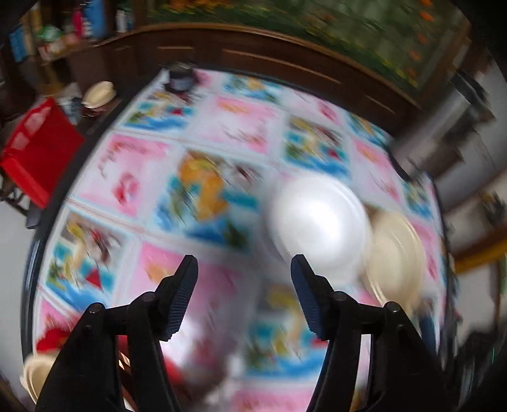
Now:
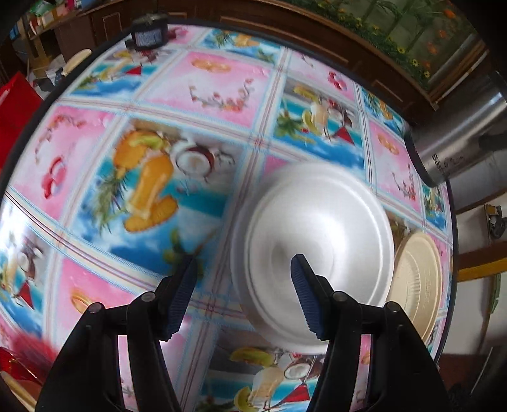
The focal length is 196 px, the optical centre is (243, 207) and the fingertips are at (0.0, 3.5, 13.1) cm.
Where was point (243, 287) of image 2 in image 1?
[277, 254]
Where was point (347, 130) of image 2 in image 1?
[335, 150]
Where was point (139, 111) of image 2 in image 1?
[191, 144]
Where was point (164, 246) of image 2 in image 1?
[224, 230]
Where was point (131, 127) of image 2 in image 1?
[189, 155]
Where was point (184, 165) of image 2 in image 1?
[230, 180]
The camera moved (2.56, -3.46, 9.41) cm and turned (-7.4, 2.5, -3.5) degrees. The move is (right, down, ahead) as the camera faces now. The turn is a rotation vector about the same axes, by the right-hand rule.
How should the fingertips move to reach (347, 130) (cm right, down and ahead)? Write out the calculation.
Same point in image 1: (335, 150)
Lens distortion: too large to triangulate
Depth by eye ≈ 22.1 cm
Right of the camera ≈ 13.8 cm
Down from the camera ≈ -10.3 cm
Offset = (right, down, depth) - fingertips = (13.8, -10.3, 22.1) - (0.0, 3.5, 13.1) = (13.8, -13.8, 9.0) cm
If I closed now, would that point be between the fingertips? no
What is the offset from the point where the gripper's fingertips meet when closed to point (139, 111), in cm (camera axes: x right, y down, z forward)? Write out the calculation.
Same point in image 1: (191, 144)
Lens distortion: too large to triangulate
Depth by eye ≈ 16.6 cm
Right of the camera ≈ -11.0 cm
Down from the camera ≈ -10.1 cm
Offset = (right, down, depth) - fingertips = (-11.0, -10.1, 16.6) - (0.0, 3.5, 13.1) = (-11.0, -13.6, 3.5) cm
If I closed now, would that point be between the fingertips? no
